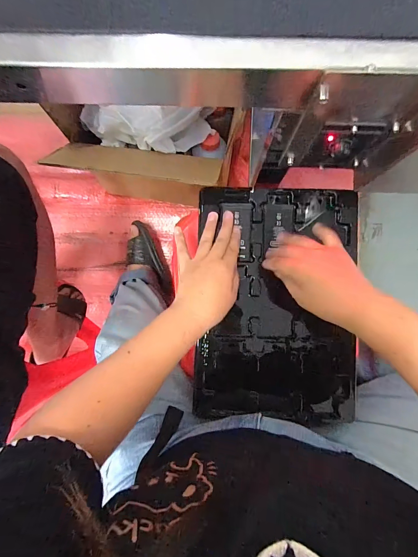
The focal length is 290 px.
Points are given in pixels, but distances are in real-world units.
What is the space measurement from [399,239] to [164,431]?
947mm

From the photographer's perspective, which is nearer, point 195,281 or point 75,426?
point 75,426

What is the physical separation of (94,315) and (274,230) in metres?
0.72

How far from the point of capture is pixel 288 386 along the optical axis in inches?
16.51

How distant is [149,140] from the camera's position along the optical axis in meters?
0.65

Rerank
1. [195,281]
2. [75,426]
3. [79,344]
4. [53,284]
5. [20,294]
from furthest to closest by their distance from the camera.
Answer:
[79,344], [53,284], [20,294], [195,281], [75,426]

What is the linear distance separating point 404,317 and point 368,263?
80.0 cm

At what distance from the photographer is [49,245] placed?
61.5cm

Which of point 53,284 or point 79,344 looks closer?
point 53,284

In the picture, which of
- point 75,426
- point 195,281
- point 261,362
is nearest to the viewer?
point 75,426

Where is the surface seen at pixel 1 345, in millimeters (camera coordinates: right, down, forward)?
(-327, 106, 460)

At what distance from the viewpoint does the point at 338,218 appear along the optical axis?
0.43 meters

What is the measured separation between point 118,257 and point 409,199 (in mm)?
956

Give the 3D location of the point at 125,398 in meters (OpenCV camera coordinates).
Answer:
(-0.083, 0.120, 0.291)

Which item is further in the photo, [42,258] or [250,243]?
[42,258]

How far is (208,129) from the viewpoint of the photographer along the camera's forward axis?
2.244ft

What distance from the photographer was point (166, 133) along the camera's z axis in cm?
64.8

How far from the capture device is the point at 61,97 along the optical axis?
59.0 cm

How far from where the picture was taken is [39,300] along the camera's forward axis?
0.62m

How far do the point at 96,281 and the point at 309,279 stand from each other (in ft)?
2.63

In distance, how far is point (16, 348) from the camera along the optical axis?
0.49 m

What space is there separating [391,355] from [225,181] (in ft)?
1.34

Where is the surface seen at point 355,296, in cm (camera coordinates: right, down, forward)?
(15.1, 1.9, 30.1)
